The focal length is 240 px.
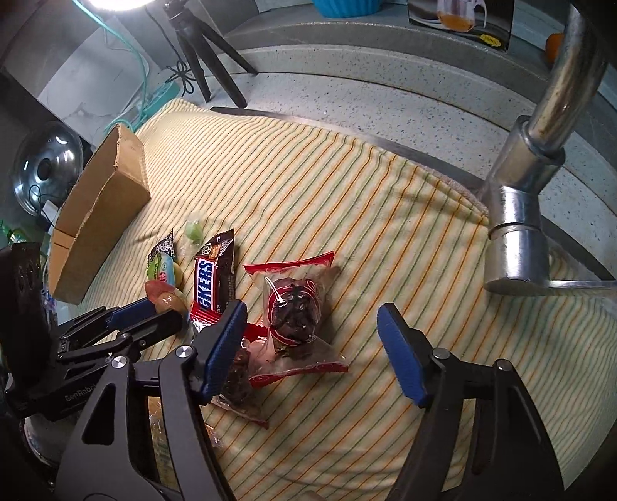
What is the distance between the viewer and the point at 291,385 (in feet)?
0.43

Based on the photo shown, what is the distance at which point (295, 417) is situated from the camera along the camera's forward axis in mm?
124

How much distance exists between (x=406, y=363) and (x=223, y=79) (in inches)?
14.20

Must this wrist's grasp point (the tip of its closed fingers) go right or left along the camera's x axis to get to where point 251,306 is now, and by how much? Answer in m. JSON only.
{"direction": "left", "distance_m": 0.041}

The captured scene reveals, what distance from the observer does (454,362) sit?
0.07 metres

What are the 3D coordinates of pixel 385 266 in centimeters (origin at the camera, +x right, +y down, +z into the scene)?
(4.7, 1.4, 14.1)

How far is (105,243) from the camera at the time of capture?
0.22 m

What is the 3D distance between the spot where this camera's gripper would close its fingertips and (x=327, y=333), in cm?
2.3

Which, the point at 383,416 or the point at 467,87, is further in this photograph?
the point at 467,87

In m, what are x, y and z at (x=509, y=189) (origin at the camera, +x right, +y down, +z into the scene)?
(0.116, -0.032, 0.098)

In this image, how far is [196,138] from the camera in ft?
0.82

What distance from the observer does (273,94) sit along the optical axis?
290 mm

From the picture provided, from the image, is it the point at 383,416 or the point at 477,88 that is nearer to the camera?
the point at 383,416

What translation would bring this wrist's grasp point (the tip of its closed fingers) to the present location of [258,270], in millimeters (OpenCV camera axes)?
(-31, -21, 8)

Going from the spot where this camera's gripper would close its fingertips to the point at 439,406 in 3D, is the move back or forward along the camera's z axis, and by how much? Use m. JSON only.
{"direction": "back", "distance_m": 0.082}

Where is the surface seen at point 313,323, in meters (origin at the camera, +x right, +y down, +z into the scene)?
(0.002, 0.040, 0.113)

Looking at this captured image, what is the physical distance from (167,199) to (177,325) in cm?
14.2

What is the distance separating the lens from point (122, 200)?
205 mm

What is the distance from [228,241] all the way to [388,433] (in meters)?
0.17

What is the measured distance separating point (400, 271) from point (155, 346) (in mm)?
218

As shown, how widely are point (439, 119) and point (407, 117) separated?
38mm

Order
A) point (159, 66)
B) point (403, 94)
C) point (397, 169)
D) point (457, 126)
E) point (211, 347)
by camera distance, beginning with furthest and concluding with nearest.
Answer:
point (159, 66) > point (403, 94) > point (457, 126) > point (397, 169) > point (211, 347)

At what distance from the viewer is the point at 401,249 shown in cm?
14.2

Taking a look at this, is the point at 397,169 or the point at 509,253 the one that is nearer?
the point at 509,253

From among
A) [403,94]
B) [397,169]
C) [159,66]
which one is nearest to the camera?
[397,169]

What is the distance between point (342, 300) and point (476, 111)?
25.3 cm

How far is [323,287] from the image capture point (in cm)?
13.7
